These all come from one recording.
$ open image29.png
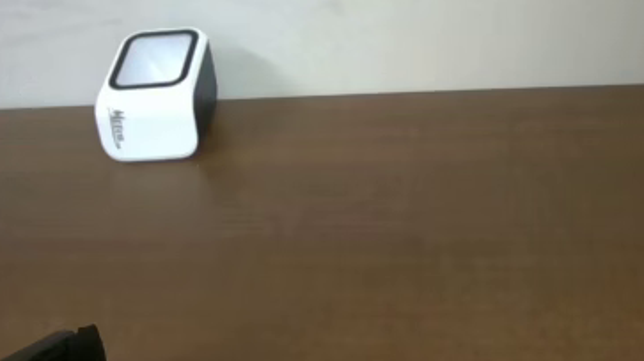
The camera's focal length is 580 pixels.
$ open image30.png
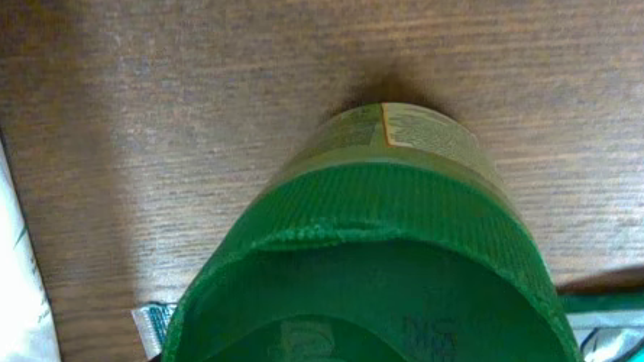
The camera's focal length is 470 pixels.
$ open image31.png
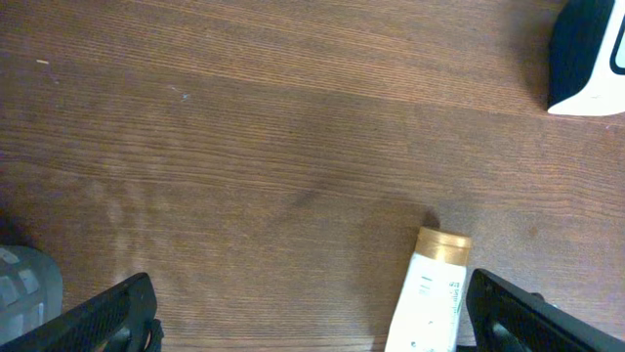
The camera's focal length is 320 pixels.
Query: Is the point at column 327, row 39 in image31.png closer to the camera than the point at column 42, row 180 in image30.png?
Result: No.
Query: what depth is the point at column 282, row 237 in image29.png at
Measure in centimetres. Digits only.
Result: 42.1
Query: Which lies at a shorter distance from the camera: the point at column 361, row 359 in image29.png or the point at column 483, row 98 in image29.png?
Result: point at column 361, row 359 in image29.png
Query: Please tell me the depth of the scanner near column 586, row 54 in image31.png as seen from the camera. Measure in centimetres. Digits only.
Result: 29.7
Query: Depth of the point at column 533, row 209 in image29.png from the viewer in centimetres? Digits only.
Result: 41.2
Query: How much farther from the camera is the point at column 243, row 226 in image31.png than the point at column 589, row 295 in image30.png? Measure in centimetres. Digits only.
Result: 16.2
